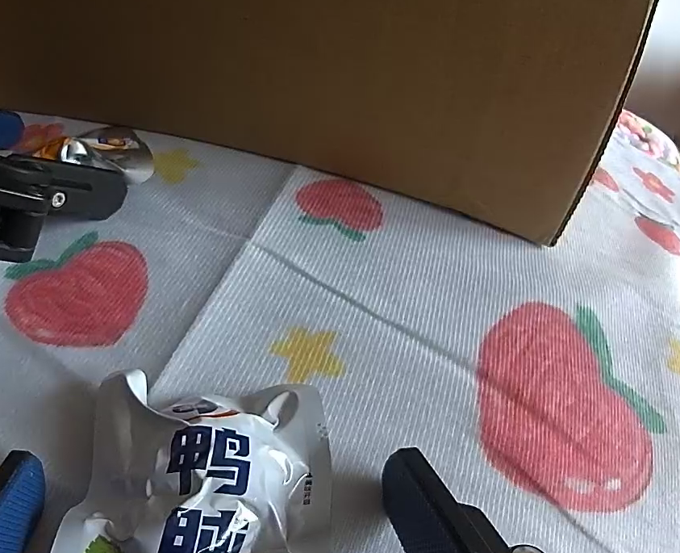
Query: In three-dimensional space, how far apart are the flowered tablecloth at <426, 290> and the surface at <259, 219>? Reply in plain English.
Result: Just about 6.5 centimetres.
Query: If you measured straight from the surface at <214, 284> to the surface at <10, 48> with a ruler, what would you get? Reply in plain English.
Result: It comes to 17.0 centimetres.
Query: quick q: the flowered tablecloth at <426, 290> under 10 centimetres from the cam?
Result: No
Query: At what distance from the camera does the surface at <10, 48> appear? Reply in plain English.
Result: I'd estimate 18.8 centimetres.
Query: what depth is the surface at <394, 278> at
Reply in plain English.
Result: The camera is 17.1 centimetres from the surface at <394, 278>.
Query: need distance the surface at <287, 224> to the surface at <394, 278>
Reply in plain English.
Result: Somewhere around 4.3 centimetres.
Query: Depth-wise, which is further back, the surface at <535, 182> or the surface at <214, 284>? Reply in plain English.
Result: That's the surface at <535, 182>.
